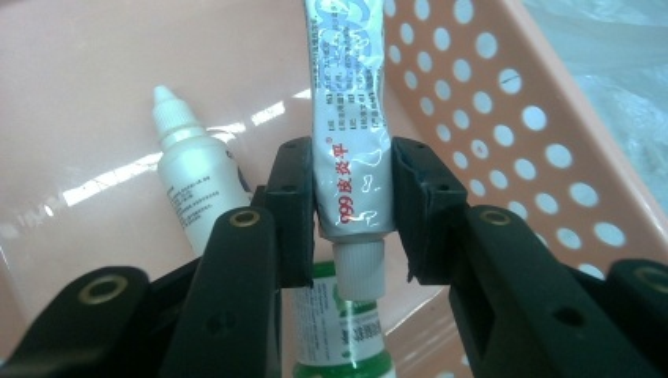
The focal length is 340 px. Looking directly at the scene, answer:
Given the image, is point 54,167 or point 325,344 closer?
point 325,344

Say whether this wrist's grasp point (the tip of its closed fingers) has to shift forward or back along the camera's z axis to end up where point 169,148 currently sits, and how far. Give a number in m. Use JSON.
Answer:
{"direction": "forward", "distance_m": 0.030}

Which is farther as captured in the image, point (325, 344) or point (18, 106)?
point (18, 106)

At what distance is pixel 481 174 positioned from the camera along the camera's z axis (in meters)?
0.152

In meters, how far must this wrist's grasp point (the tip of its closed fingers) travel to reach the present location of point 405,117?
0.085

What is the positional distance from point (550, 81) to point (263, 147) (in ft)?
0.393

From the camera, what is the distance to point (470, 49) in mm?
125

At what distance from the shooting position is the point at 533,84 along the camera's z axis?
0.360 ft

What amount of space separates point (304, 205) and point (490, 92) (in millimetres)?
91

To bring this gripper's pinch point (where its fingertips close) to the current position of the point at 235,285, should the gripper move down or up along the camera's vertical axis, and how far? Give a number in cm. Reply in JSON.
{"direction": "down", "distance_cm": 2.0}

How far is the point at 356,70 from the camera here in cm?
9.2

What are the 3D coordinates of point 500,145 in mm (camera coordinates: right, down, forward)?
(65, -17, 134)

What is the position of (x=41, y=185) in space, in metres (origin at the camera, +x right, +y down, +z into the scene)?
(-0.130, -0.002, 0.151)

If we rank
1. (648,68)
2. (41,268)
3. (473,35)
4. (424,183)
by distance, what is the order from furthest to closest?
(648,68) → (41,268) → (473,35) → (424,183)

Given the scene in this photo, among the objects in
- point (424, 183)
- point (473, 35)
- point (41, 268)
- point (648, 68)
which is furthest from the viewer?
point (648, 68)

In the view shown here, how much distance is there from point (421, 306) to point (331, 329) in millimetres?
62

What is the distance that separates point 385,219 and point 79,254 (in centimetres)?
13.8

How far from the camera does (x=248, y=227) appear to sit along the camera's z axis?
69mm

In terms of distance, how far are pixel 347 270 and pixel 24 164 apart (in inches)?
6.17

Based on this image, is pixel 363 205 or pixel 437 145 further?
pixel 437 145

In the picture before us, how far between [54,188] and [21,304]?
4.9 cm

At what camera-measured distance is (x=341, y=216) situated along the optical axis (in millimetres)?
89

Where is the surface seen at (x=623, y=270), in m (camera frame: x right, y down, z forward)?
(0.051, 0.014, 0.060)

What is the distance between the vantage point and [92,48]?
164 millimetres

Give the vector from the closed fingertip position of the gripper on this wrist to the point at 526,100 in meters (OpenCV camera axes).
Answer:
(0.060, -0.025, 0.007)

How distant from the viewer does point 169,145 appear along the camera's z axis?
0.138 metres

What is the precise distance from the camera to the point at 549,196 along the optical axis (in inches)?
4.93
